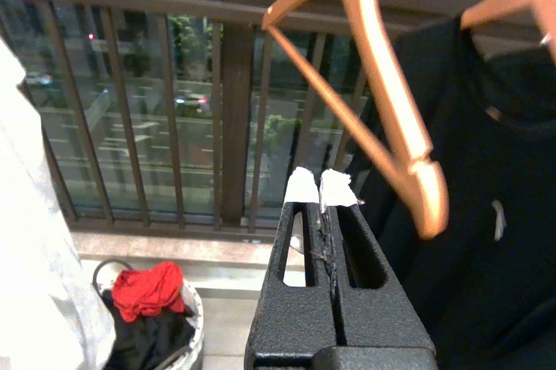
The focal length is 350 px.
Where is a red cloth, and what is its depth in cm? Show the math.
Pixel: (147, 289)
Endpoints: (144, 270), (153, 315)
Apparent size = √((153 − 144)² + (315 − 270)²) = 46 px
Physical size ≈ 14.0 cm
Distance = focal length × physical size / apparent size = 350 × 14.0 / 46 = 106.5 cm
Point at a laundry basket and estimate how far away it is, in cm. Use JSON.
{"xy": [180, 365], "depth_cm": 97.5}
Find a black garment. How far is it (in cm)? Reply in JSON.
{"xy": [151, 338], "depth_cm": 100.1}
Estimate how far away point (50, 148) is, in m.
1.093
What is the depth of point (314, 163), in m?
1.122
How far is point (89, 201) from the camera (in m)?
1.266
